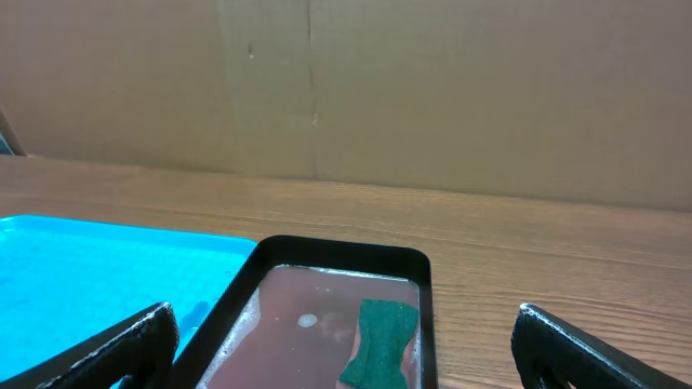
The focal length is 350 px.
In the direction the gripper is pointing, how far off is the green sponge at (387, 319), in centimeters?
18.6 centimeters
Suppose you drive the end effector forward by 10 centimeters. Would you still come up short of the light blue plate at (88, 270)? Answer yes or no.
Yes
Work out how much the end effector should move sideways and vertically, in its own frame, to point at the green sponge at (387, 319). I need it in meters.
0.042 meters to the right / 0.180 meters down
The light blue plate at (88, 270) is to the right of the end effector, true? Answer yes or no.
No
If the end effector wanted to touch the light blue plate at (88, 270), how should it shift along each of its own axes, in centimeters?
30.0 centimeters to the left / 18.0 centimeters down / 25.8 centimeters forward
